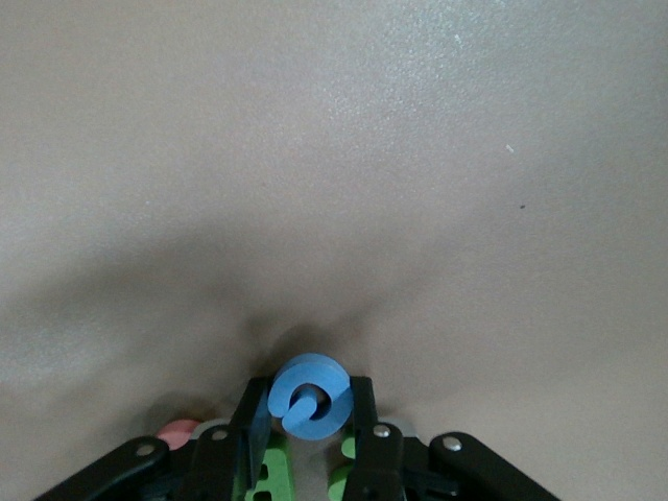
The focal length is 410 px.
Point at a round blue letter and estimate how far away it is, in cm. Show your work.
Location: (311, 396)
Opposite edges: (282, 367), (342, 427)
Span in the image = √((342 − 282)² + (427 − 367)²) = 85 px
True span ≈ 3.2 cm
Distance from the camera = focal length × true span ÷ span in the image = 410 × 3.2 ÷ 85 = 15.4 cm
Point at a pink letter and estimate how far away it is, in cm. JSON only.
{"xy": [180, 429], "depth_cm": 15.5}
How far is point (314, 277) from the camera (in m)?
0.150
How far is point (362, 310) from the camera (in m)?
0.153
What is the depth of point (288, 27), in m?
0.135
